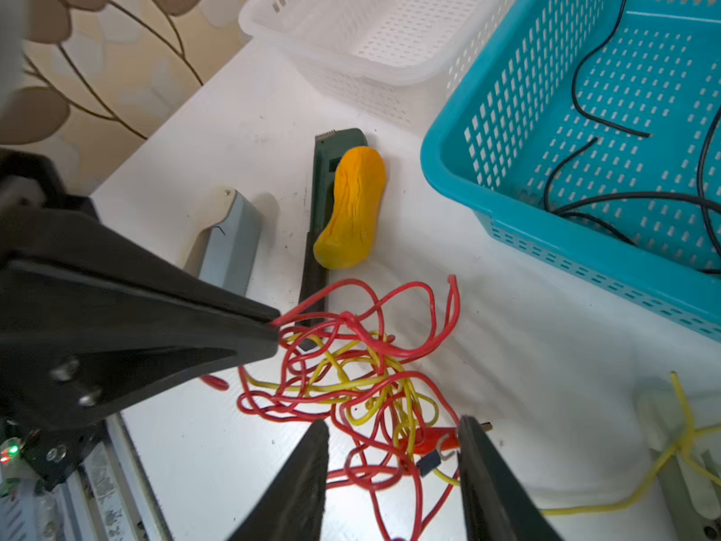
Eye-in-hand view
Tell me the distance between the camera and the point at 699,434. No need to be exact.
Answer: Approximately 16 centimeters
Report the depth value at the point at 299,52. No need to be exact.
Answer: Approximately 27 centimeters
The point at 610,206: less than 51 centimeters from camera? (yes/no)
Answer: Yes
